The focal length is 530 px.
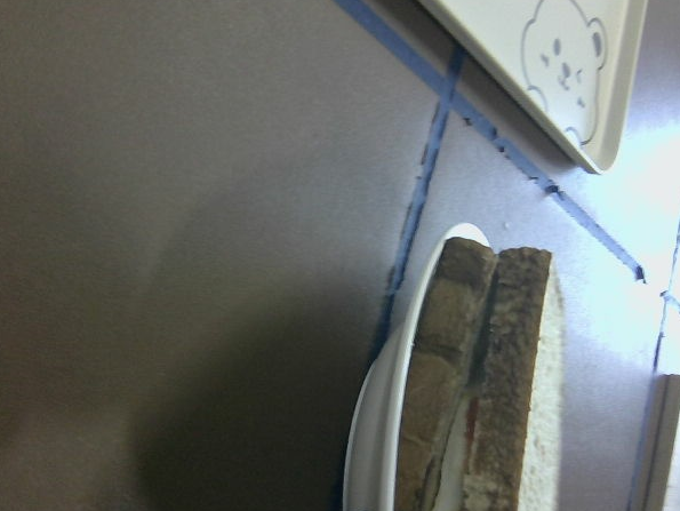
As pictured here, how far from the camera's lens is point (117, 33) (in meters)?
0.157

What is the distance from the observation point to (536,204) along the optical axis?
0.334 meters

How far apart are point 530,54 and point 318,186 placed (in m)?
0.183

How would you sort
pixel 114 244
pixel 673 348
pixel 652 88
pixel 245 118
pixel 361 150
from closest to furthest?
1. pixel 114 244
2. pixel 245 118
3. pixel 361 150
4. pixel 652 88
5. pixel 673 348

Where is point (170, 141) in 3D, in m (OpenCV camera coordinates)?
(-0.054, -0.037, 0.171)

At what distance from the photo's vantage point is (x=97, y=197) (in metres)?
0.156

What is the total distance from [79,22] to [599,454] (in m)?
0.460

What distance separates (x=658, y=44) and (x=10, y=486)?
21.54 inches

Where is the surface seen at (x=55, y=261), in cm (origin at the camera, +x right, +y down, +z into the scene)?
(-8.0, 0.2, 15.0)

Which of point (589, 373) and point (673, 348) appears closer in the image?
point (589, 373)

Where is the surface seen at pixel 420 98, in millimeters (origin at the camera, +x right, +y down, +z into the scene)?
(38, -74, 252)

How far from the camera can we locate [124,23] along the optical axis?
15.9cm

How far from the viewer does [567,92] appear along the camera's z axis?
35.0 centimetres

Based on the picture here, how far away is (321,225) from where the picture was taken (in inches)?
8.49

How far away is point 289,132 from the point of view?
202 mm

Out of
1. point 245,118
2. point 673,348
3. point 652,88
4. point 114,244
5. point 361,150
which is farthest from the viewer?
point 673,348

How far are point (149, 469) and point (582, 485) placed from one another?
364mm

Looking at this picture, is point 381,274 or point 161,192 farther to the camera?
point 381,274

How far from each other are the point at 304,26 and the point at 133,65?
0.072 meters

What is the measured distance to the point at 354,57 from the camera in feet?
0.729

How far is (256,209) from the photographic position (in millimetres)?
194

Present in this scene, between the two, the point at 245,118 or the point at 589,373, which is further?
the point at 589,373

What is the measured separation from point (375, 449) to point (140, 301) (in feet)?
0.287
